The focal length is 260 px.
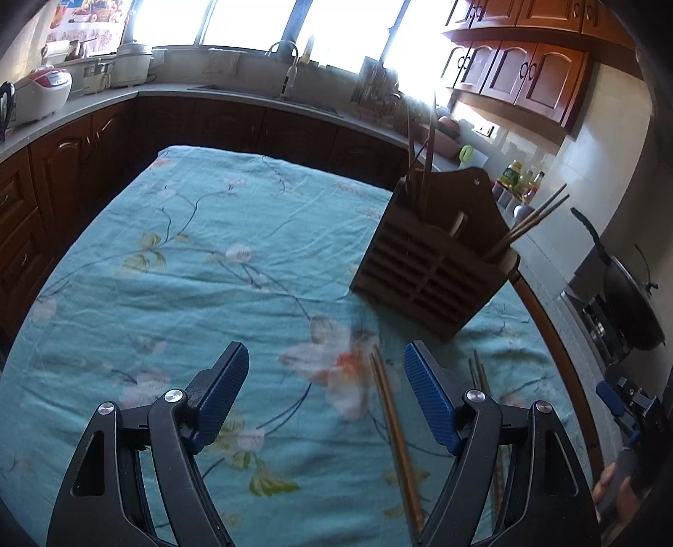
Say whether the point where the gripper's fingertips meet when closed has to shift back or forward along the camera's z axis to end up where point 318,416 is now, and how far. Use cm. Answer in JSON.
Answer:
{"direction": "forward", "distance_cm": 5.2}

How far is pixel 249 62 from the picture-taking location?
1173mm

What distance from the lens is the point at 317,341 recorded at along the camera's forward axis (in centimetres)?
23.6

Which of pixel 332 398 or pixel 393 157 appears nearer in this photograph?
pixel 332 398

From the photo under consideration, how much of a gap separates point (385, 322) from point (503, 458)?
0.223 m

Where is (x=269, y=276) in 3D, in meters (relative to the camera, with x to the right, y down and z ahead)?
(-0.059, 0.000, 0.276)

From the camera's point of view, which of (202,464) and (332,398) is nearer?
(202,464)

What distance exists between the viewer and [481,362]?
0.920ft

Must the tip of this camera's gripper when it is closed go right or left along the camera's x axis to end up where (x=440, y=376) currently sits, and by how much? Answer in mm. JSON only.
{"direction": "right", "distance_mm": 44}

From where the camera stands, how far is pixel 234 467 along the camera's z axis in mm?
134

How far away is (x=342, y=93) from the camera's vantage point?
1.355m

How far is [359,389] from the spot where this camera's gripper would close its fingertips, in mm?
108

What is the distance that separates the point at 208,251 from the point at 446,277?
25.8cm

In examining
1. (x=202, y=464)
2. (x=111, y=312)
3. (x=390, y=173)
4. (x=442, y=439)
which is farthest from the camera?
(x=390, y=173)

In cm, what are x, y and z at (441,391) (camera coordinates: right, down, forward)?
(4.1, 4.0, 7.7)

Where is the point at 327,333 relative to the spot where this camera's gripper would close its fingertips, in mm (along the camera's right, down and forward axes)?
(4, 21, 116)

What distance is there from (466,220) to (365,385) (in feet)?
0.585

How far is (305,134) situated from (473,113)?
127.5cm

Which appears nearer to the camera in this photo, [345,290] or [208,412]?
[208,412]

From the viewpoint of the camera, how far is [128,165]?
3.341 ft

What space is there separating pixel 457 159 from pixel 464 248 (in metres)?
1.552

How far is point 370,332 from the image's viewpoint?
264 mm

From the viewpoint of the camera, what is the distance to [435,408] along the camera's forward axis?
0.253 ft

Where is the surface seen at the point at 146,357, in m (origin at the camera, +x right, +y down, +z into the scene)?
(-0.142, 0.065, 0.165)

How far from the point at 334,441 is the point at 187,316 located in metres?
0.162

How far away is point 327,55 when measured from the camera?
4.097 feet

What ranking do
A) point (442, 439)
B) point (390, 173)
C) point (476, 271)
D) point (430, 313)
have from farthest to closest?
point (390, 173) > point (430, 313) > point (476, 271) > point (442, 439)
